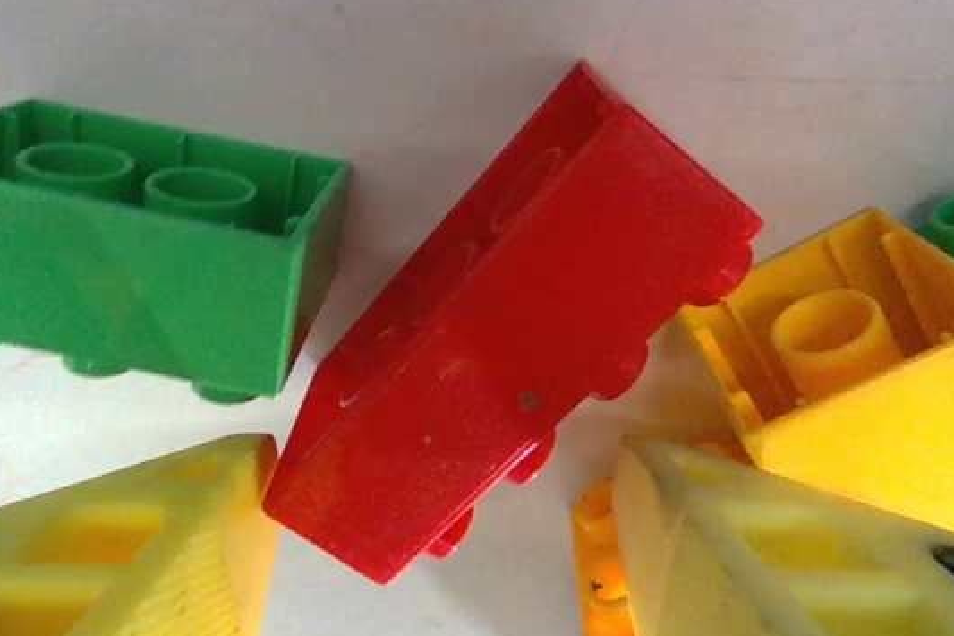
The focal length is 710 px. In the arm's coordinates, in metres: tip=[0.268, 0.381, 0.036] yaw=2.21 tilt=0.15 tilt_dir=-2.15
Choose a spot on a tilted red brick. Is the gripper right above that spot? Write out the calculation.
Tilted red brick: pixel (509, 309)
Where the gripper would land: (452, 470)
Offset right in the image ≈ 0.006 m
Offset up in the image ≈ 0.030 m
Image right, in the arm's axes = (cos(yaw), sin(yaw)) = (cos(2.21), sin(2.21)) = (-0.597, 0.803)
Image up, in the arm's axes = (-sin(yaw), cos(yaw)) = (-0.803, -0.597)
Move = offset right · image right + offset up · image up = 0.006 · (-0.597, 0.803) + 0.030 · (-0.803, -0.597) = (-0.028, -0.013) m
Goal = tip + move = (0.268, 0.381) + (-0.028, -0.013) = (0.240, 0.368) m
Distance to move = √((-0.028)² + (-0.013)²) = 0.031 m
Lined up (within 0.02 m)? 0.031 ≥ 0.02, so no
